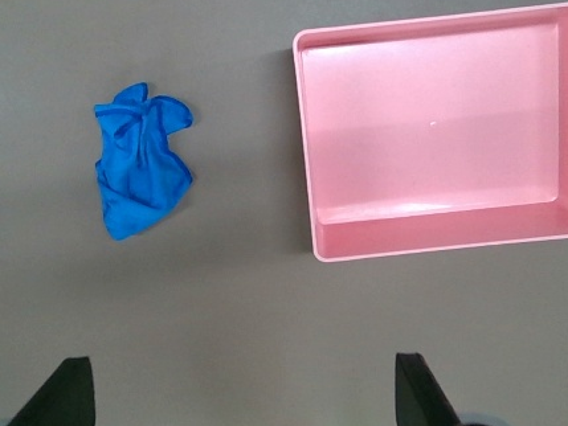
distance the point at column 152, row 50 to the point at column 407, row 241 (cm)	37
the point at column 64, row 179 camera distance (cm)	63
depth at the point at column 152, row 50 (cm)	59
